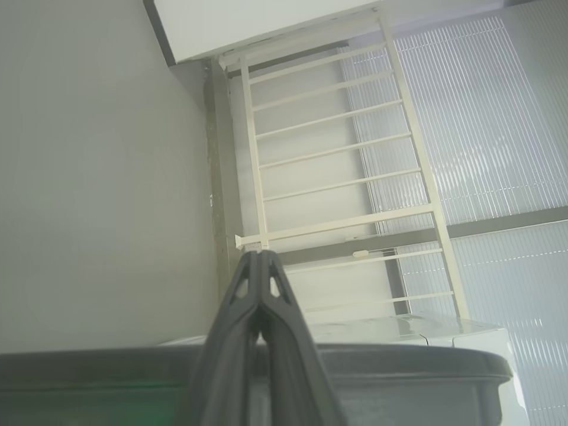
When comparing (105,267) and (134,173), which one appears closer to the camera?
(105,267)

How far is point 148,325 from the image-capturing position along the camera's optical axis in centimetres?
83.6

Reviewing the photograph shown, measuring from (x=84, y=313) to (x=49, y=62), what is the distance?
0.607 meters

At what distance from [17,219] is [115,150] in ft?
1.226

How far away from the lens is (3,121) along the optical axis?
0.510 m

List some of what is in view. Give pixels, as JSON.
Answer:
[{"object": "white railing", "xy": [338, 147]}]

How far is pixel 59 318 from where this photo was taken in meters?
0.566

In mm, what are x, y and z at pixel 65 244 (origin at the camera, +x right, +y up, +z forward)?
(-490, -71, 610)

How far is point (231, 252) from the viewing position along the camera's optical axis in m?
1.297

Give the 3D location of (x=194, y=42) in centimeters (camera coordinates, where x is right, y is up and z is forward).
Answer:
(-39.2, 75.7, 122.2)

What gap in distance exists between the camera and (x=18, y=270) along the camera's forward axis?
499 mm

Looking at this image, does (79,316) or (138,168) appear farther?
(138,168)

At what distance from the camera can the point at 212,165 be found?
1466 millimetres

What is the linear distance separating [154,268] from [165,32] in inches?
40.36

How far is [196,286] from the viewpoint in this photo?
114.2 centimetres

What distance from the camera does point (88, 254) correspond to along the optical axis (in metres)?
0.669

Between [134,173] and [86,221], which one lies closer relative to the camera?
[86,221]

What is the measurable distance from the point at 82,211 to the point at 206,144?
0.925 metres
